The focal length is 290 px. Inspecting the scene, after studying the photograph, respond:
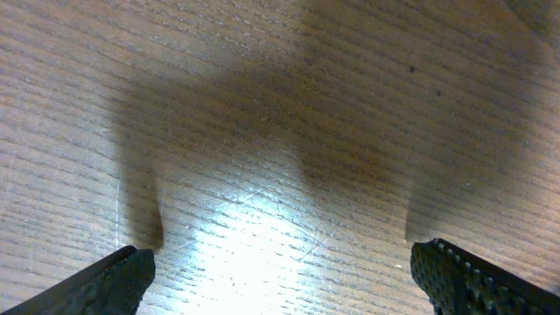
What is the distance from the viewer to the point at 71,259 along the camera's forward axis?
0.101 metres

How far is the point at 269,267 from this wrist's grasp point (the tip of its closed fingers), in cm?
1.3

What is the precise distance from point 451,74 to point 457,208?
4.8 cm

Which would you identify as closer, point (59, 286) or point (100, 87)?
point (59, 286)

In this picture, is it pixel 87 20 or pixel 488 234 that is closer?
pixel 87 20

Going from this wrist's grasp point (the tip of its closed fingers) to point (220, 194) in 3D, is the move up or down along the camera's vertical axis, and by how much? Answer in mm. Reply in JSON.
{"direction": "up", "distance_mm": 21}

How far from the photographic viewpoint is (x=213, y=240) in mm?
101

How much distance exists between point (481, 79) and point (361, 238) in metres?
0.066

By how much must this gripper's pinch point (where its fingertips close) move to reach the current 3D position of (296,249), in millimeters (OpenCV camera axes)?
(6, 0, 8)

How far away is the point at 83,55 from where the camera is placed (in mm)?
82

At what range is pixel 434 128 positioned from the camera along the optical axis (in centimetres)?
9.3

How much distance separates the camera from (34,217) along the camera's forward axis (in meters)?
0.095

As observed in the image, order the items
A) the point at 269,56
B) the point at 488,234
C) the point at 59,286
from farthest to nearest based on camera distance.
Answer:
1. the point at 488,234
2. the point at 269,56
3. the point at 59,286

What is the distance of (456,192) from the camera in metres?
0.100

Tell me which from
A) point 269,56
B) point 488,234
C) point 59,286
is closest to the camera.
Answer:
point 59,286

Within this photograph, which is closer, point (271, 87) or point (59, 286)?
point (59, 286)

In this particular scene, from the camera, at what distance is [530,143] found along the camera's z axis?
0.316 feet

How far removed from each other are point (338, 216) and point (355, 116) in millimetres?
36

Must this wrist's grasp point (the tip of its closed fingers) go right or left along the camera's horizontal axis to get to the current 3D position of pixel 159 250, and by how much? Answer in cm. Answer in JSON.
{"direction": "left", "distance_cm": 4.3}

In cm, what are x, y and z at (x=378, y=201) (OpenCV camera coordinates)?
(3.4, 1.5, 10.0)

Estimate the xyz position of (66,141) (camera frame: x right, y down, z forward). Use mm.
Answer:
(-68, -5, 89)

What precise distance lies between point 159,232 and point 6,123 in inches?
2.23

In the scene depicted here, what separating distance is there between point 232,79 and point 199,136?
21 mm

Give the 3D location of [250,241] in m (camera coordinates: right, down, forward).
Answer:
(-0.011, 0.030, 0.102)

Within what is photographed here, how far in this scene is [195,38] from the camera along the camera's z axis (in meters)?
0.082

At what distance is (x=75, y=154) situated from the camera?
0.295ft

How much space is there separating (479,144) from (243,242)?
8.8cm
